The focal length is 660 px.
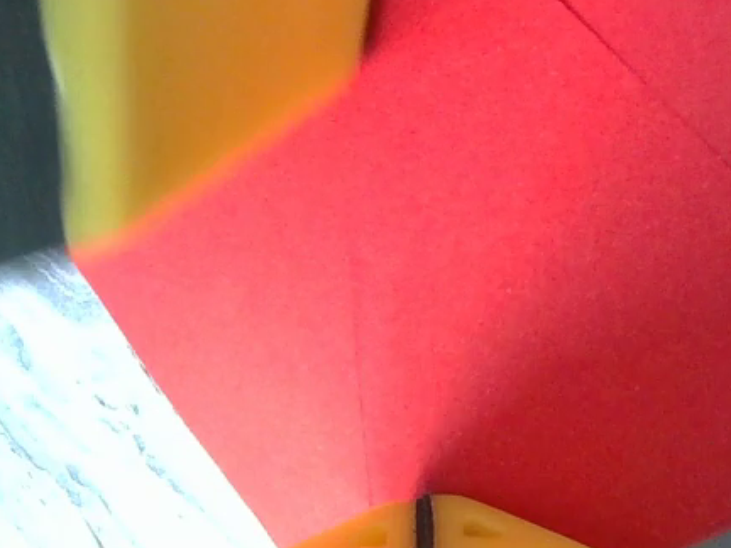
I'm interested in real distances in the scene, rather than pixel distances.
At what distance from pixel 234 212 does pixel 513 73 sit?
0.046 m

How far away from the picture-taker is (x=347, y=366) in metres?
0.093

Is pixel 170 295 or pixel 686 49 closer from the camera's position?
pixel 686 49

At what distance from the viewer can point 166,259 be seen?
0.109 m

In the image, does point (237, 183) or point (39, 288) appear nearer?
point (237, 183)

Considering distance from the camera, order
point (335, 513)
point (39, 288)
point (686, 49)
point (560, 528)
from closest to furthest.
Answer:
point (686, 49) < point (560, 528) < point (335, 513) < point (39, 288)

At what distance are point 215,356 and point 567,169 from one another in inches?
2.60

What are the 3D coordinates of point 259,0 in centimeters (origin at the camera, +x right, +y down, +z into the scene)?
(-0.9, -2.4, 5.9)

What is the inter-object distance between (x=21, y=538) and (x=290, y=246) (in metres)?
0.135

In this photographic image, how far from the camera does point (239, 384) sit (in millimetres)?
108

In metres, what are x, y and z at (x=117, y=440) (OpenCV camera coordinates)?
(-0.050, 0.034, 0.136)

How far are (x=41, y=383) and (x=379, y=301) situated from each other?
9.5 cm

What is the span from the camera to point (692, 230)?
0.206 feet

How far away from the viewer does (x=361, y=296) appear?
0.292 feet

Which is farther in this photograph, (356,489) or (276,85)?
(356,489)

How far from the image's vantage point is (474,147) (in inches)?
2.92

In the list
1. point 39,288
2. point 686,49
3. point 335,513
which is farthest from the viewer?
point 39,288

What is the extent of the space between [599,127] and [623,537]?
0.048m

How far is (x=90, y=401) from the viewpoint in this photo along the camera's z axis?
0.138 m

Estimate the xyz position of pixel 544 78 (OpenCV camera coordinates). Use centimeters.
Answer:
(1.9, -2.0, 6.8)

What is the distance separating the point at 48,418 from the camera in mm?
150

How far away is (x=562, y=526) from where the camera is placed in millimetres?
81
